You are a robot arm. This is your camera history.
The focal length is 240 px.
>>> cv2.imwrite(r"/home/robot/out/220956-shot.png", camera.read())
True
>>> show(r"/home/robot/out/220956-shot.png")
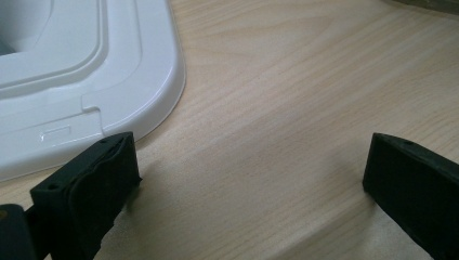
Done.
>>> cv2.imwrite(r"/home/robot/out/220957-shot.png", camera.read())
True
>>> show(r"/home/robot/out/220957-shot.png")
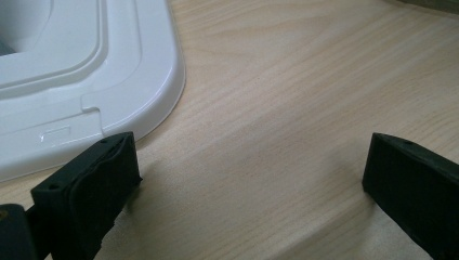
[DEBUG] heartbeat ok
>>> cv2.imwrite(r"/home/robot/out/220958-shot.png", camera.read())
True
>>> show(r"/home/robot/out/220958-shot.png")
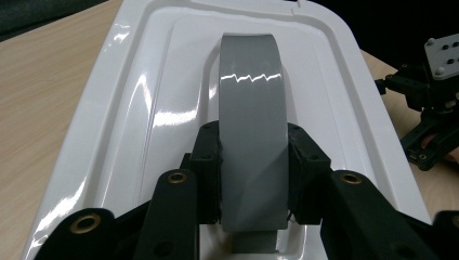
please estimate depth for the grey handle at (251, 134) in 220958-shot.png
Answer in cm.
8.8

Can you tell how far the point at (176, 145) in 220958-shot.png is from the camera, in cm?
13.7

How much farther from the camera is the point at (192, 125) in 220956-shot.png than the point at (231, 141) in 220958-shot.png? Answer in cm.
2.2

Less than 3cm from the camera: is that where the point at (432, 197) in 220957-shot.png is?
No.

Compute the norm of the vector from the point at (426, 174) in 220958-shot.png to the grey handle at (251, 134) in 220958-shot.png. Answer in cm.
31.7

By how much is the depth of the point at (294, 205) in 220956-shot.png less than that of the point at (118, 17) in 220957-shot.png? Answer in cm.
3.7

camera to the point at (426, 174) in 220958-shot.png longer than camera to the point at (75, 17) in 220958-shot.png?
No.

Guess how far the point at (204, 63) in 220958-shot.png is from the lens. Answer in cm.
18.0

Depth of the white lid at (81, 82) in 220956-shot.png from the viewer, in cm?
11.2

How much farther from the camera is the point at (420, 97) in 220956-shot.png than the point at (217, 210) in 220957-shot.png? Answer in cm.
2.3

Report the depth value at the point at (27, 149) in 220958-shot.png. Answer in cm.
23.3

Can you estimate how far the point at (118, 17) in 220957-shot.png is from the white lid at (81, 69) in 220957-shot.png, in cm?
4.1

